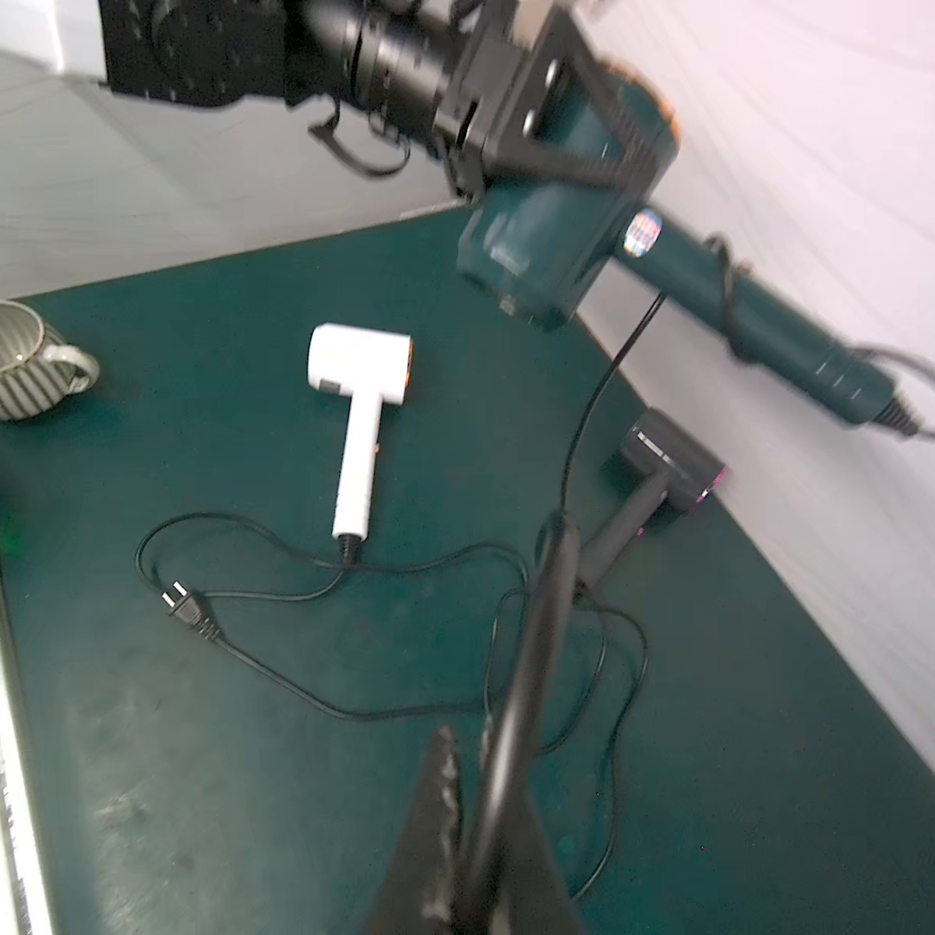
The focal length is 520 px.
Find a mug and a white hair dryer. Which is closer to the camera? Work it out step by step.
Mug: pixel (3, 372), depth ≈ 48.5 cm
White hair dryer: pixel (358, 372), depth ≈ 59.2 cm
Comparison: 48.5 < 59.2
Closer: mug
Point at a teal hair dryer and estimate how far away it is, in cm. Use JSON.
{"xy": [561, 234], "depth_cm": 24.7}
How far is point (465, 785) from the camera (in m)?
0.460
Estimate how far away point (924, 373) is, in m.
0.478
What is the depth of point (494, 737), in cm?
7.7
